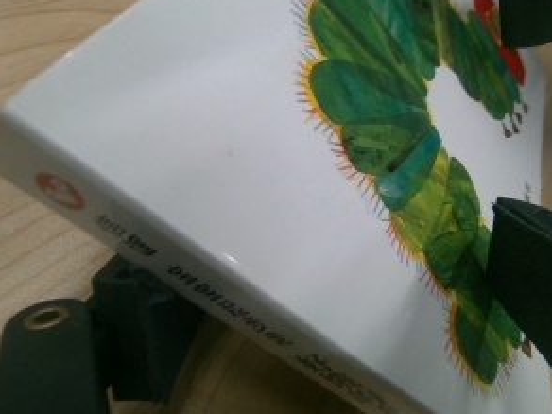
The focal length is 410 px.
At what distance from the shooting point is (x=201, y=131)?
64 millimetres

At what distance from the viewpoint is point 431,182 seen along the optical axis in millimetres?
95

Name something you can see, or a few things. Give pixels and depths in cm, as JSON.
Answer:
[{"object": "book", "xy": [220, 137], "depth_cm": 6.6}]

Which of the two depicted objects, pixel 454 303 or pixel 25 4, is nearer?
pixel 454 303

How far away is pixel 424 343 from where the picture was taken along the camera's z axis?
0.076m

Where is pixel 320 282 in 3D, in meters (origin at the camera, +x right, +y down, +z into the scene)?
(0.007, 0.012, 0.066)

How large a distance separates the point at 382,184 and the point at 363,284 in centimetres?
2.3

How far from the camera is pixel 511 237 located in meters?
0.083

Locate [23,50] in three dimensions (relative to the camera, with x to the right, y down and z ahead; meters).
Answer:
(-0.075, -0.047, 0.128)

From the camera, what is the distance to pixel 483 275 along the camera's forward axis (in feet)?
0.314

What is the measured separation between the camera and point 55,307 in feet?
0.202

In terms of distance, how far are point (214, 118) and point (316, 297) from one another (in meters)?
0.033

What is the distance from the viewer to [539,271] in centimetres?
7.5

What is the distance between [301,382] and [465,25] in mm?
139

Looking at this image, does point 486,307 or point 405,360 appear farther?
point 486,307

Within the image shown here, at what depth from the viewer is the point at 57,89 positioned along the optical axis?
0.054 m

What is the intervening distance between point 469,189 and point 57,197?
9.5cm

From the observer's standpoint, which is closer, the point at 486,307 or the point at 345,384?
the point at 345,384
